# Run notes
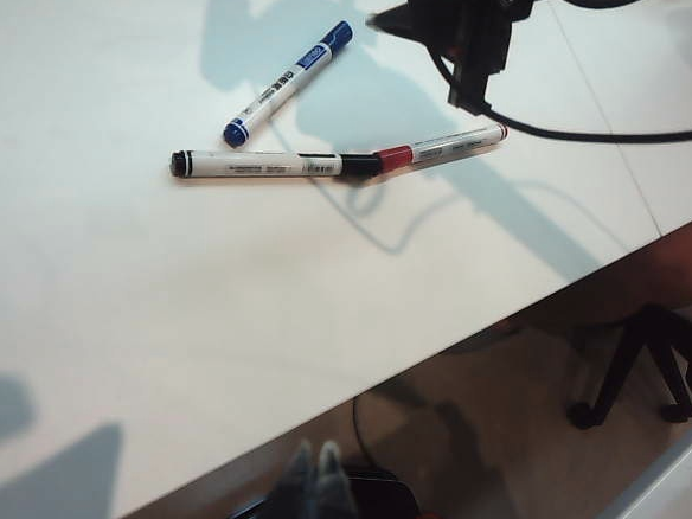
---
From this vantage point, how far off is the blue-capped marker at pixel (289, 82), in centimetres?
Somewhere near 37.9 centimeters.
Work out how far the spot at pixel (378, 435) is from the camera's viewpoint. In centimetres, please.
Estimated at 120.3 centimeters.
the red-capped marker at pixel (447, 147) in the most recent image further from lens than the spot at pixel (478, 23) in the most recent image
yep
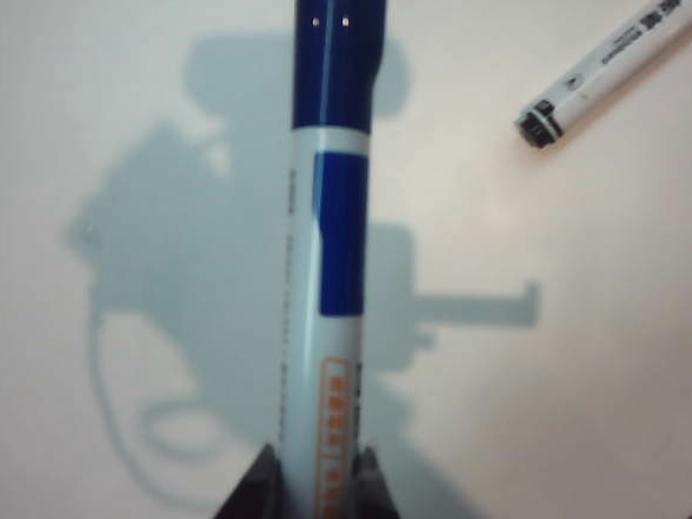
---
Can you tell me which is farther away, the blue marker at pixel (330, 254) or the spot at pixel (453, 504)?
I think the spot at pixel (453, 504).
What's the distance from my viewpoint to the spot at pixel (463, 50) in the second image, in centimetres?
It's roughly 20.4 centimeters from the lens.
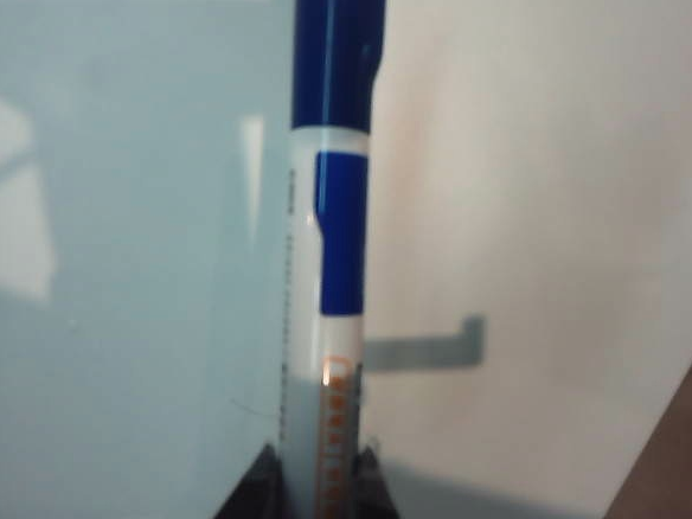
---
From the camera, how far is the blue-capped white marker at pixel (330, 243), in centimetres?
Close to 8.2 centimeters.
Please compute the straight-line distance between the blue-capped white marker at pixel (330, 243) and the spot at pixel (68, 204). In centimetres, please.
10.8 centimeters
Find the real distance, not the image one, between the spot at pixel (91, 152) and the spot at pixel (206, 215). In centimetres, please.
It comes to 3.5 centimeters.
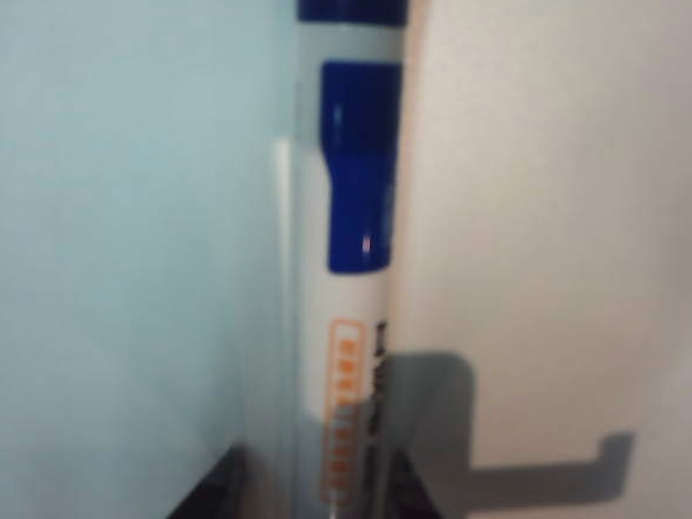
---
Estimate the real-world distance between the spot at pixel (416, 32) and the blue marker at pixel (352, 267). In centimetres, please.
3.7 centimeters or so.
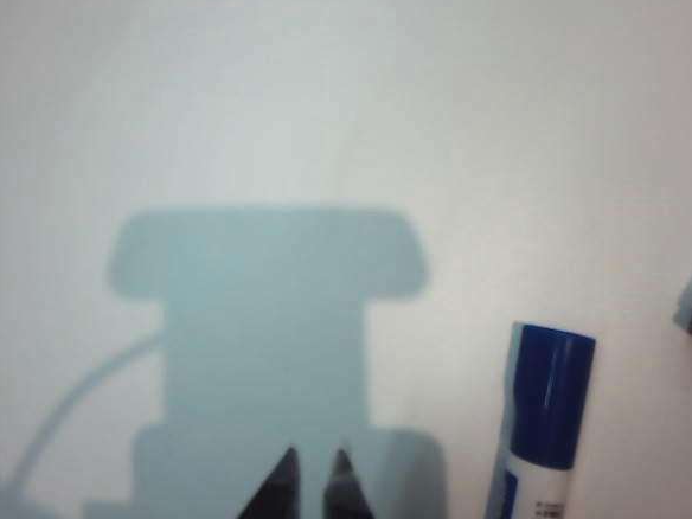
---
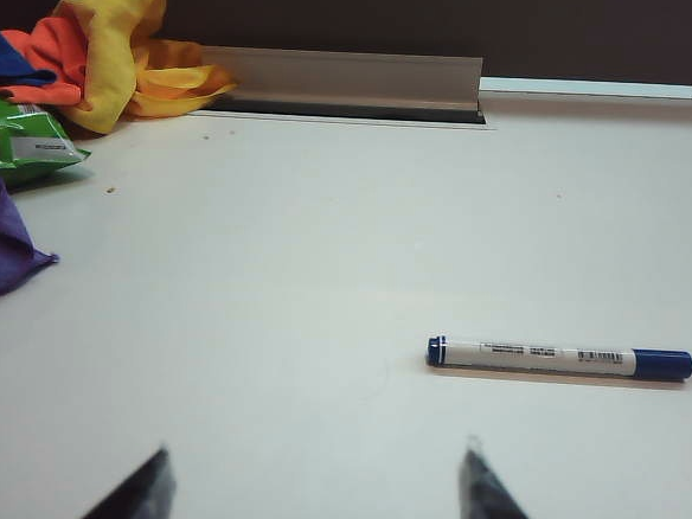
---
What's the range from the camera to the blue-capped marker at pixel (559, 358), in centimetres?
Around 29.4 centimeters.
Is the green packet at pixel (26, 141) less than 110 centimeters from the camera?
yep
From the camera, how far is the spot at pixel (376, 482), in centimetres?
Somewhere near 24.4 centimeters.
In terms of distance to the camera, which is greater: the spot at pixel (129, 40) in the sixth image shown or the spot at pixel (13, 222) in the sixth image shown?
The spot at pixel (129, 40) in the sixth image shown is further away.
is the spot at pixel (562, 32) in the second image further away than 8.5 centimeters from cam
yep
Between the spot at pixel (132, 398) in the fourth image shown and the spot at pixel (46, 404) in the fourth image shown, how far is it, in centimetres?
About 1.5 centimeters apart.
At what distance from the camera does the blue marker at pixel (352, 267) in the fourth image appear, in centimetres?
The blue marker at pixel (352, 267) in the fourth image sits about 8.0 centimeters away.
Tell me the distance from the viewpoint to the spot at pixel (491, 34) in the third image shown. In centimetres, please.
Roughly 14.8 centimeters.
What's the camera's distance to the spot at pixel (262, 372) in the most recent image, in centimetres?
It's 30.1 centimeters away.
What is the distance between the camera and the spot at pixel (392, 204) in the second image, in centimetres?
It's roughly 22.2 centimeters from the lens.
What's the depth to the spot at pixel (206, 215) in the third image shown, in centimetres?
It's roughly 16.0 centimeters from the lens.
